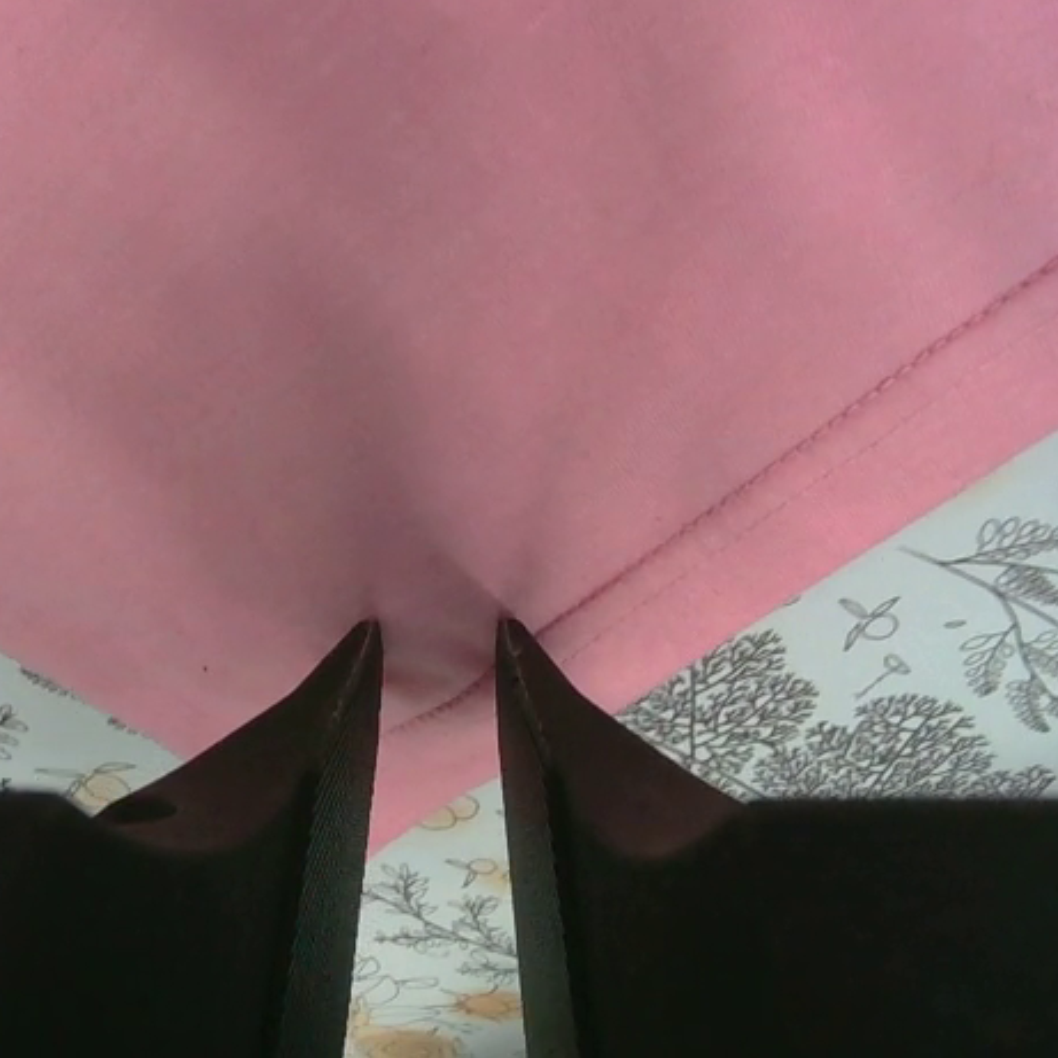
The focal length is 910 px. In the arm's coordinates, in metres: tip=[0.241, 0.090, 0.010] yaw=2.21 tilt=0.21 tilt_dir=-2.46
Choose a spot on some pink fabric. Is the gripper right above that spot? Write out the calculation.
Pink fabric: at (184, 315)
Spot straight below the gripper: (435, 633)
Offset right in the image: about -0.031 m
Offset up in the image: about 0.058 m
Image right, in the arm's axes = (cos(yaw), sin(yaw)) = (cos(2.21), sin(2.21)) = (-0.597, 0.803)
Image up, in the arm's axes = (-sin(yaw), cos(yaw)) = (-0.803, -0.597)
Move = offset right * image right + offset up * image up = -0.031 * (-0.597, 0.803) + 0.058 * (-0.803, -0.597) = (-0.028, -0.060) m
New position = tip + move = (0.241, 0.090) + (-0.028, -0.060) = (0.213, 0.030) m
Length of the move = sqrt((-0.028)^2 + (-0.060)^2) = 0.066 m
Lined up (within 0.02 m)? 0.066 >= 0.02, so no
